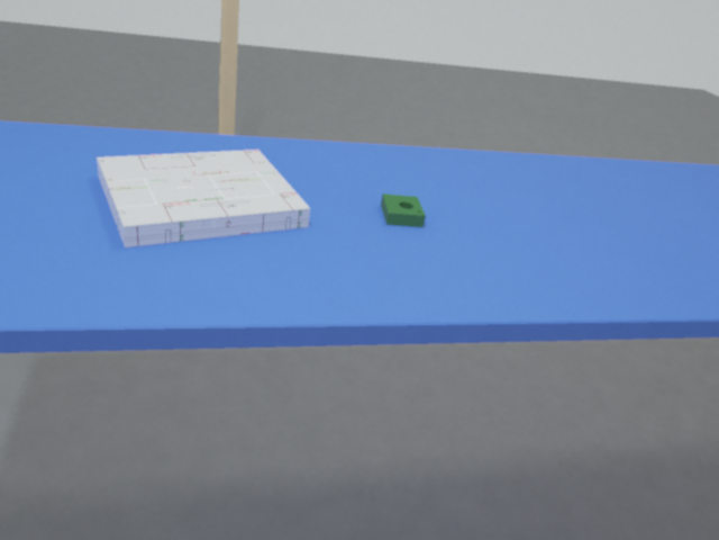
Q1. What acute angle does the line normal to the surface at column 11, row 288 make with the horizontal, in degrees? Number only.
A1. 90

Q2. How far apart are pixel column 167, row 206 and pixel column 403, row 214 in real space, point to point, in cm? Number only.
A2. 31

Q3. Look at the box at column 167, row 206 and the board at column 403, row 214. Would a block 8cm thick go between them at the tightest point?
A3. yes

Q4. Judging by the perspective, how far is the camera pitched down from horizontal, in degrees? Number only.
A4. 31

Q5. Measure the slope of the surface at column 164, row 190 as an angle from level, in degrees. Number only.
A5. 0

